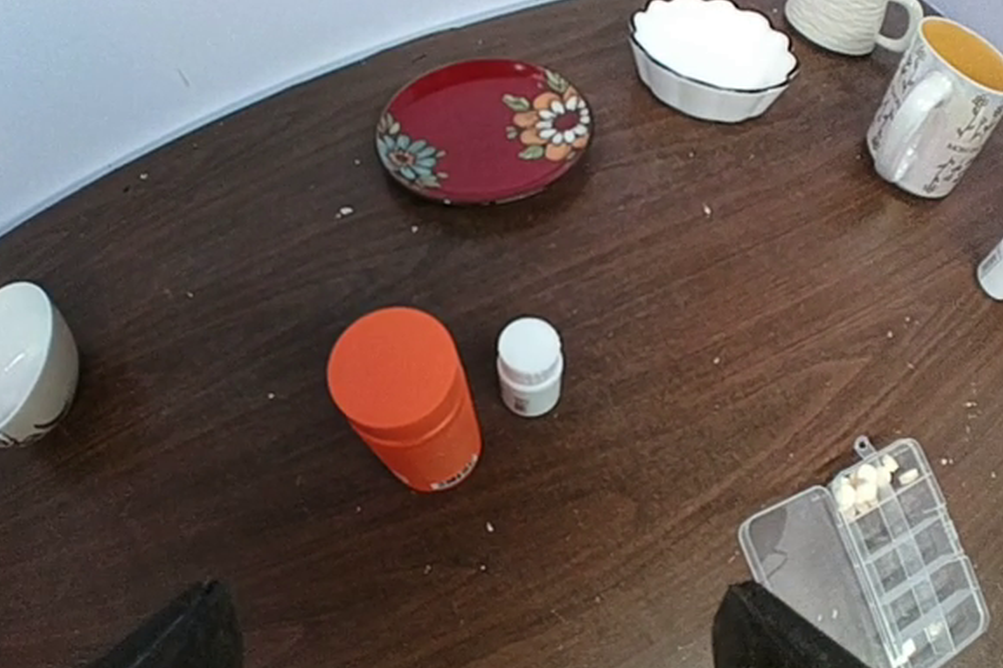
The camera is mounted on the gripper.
Which way must the camera pan, left or right, for the patterned mug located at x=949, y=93 to leave the frame without ever passing the middle?
Answer: left
To push the orange bottle located at x=397, y=380 toward the patterned mug, should I put my hand on the right or left side of the orange bottle located at x=397, y=380, as seen from the camera?
Answer: left
A puck slides from the white bowl located at x=11, y=371 horizontally toward the right border of the image. Will it go over the image's central vertical line?
Answer: yes
